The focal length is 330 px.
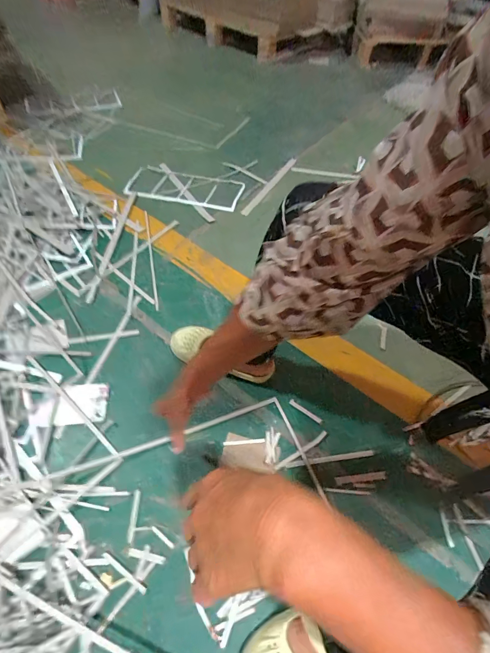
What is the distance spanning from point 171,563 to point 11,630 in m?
0.26

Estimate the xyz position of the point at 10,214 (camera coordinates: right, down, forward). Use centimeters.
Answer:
(-73.1, -34.6, 103.5)

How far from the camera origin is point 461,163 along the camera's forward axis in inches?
8.03

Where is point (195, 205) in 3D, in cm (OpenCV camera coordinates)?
(-17.2, -41.3, 115.6)

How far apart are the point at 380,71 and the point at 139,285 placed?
1.96 metres

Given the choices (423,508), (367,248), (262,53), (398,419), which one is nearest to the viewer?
(367,248)

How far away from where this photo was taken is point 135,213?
1.09 m

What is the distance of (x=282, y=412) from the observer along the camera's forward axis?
2.406ft

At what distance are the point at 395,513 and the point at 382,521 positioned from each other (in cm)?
3.3

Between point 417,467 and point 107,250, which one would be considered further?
point 107,250

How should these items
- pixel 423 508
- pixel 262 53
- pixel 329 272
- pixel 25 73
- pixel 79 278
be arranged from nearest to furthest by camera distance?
pixel 329 272 → pixel 423 508 → pixel 79 278 → pixel 25 73 → pixel 262 53

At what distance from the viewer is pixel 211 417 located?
71.5 centimetres

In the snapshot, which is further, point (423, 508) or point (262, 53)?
point (262, 53)

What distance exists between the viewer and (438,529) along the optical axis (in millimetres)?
618

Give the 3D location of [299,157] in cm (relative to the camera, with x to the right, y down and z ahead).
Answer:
(20.8, -64.3, 130.6)

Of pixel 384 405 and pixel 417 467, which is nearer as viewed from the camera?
pixel 417 467

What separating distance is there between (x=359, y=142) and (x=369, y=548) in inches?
62.60

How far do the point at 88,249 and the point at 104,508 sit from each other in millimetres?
736

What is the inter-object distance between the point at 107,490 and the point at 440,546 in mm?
622

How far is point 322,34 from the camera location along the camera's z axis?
1828 millimetres

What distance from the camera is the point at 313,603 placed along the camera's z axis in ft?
0.52

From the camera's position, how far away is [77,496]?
61.4cm

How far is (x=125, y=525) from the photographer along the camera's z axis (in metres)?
0.60
